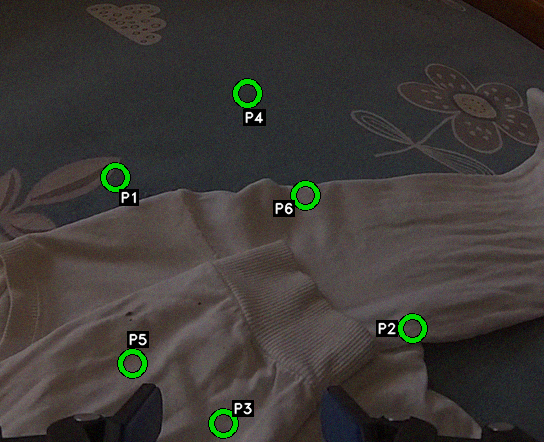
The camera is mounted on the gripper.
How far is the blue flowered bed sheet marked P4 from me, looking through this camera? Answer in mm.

Approx. 387 mm.

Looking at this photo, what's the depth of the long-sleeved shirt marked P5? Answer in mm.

Approx. 206 mm.

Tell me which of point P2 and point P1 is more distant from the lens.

Point P1.

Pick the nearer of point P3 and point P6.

Point P3.

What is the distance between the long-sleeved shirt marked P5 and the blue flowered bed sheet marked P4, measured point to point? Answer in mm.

Approx. 253 mm.

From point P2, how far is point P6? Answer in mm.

Approx. 112 mm.

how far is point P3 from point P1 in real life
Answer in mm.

Approx. 178 mm.

